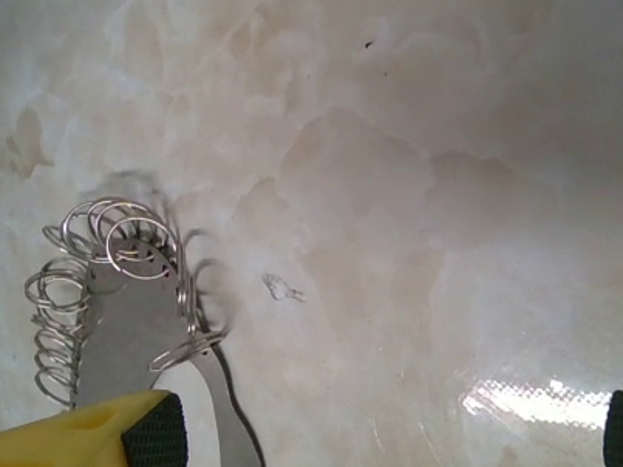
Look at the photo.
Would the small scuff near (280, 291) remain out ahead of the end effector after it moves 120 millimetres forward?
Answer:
nope
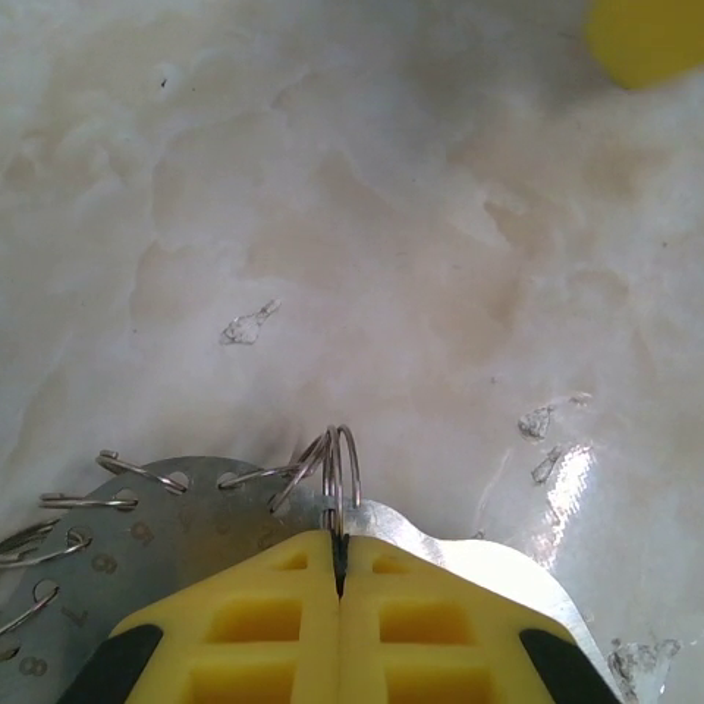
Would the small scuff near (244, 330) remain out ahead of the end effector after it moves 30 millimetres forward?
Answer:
yep
